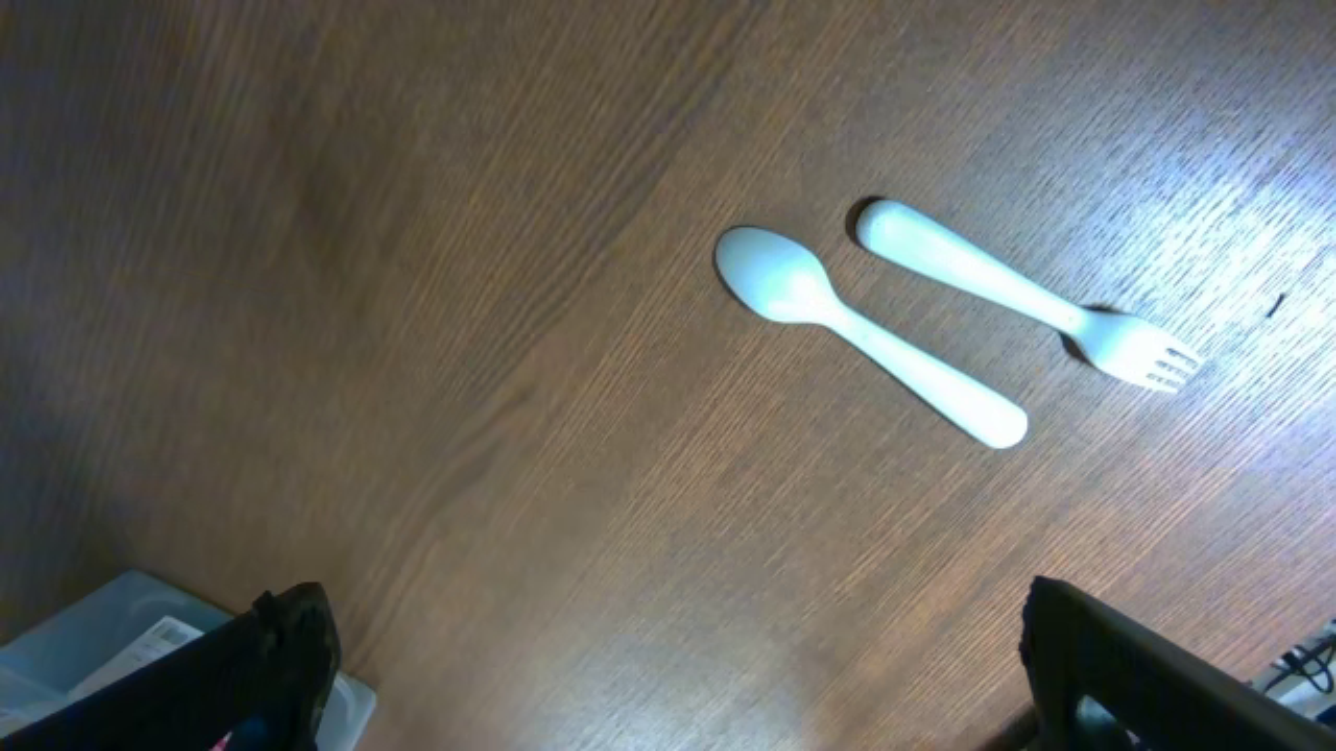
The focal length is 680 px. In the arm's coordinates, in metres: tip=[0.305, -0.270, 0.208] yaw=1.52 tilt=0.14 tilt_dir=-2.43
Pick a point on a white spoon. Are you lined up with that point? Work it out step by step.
White spoon: at (773, 272)
Going straight down, the gripper lands at: (713, 295)
Offset right in the image ≈ 0.025 m
Offset up in the image ≈ 0.012 m
Image right, in the arm's axes = (cos(yaw), sin(yaw)) = (cos(1.52), sin(1.52)) = (0.051, 0.999)
Image up, in the arm's axes = (-sin(yaw), cos(yaw)) = (-0.999, 0.051)
Move = offset right × image right + offset up × image up = 0.025 × (0.051, 0.999) + 0.012 × (-0.999, 0.051) = (-0.011, 0.026) m
Target = tip + move = (0.305, -0.270) + (-0.011, 0.026) = (0.294, -0.244) m
Distance to move = √((-0.011)² + 0.026²) = 0.028 m
Lined up (within 0.02 m)? 0.028 ≥ 0.02, so no
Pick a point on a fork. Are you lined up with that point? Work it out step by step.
Fork: at (1134, 351)
Going straight down, the gripper lands at: (713, 295)
Offset right in the image ≈ 0.175 m
Offset up in the image ≈ -0.017 m
Image right, in the arm's axes = (cos(yaw), sin(yaw)) = (cos(1.52), sin(1.52)) = (0.051, 0.999)
Image up, in the arm's axes = (-sin(yaw), cos(yaw)) = (-0.999, 0.051)
Move = offset right × image right + offset up × image up = 0.175 × (0.051, 0.999) + (-0.017) × (-0.999, 0.051) = (0.026, 0.174) m
Target = tip + move = (0.305, -0.270) + (0.026, 0.174) = (0.331, -0.096) m
Distance to move = √(0.026² + 0.174²) = 0.176 m
Lined up (within 0.02 m)? 0.176 ≥ 0.02, so no
